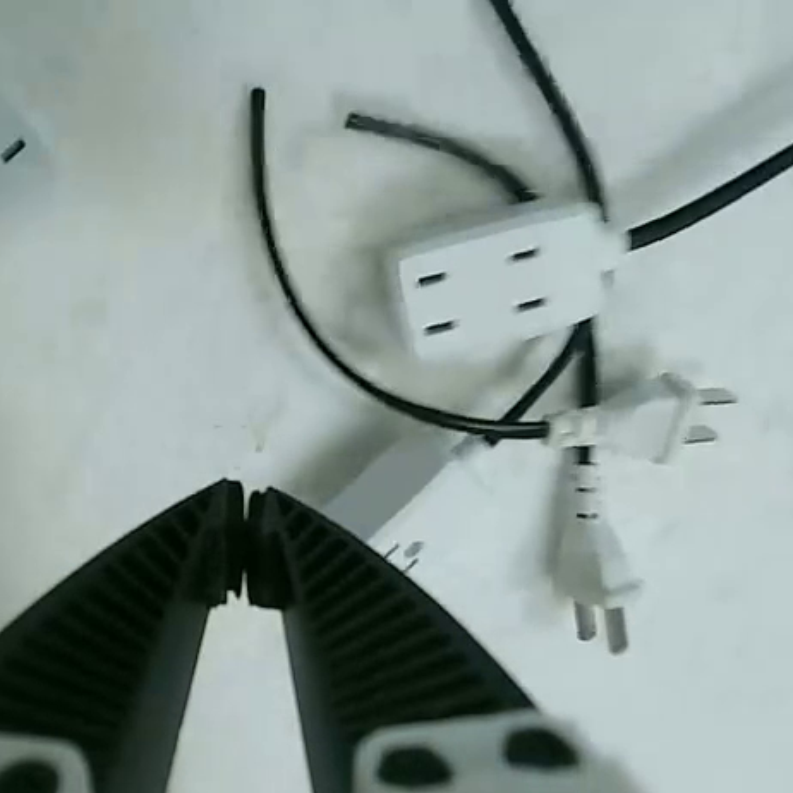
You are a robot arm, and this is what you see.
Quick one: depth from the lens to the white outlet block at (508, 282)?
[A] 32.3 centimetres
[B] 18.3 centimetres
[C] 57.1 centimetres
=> B
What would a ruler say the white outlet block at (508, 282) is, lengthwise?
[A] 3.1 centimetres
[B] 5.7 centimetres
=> B
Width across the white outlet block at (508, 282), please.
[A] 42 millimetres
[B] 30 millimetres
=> B
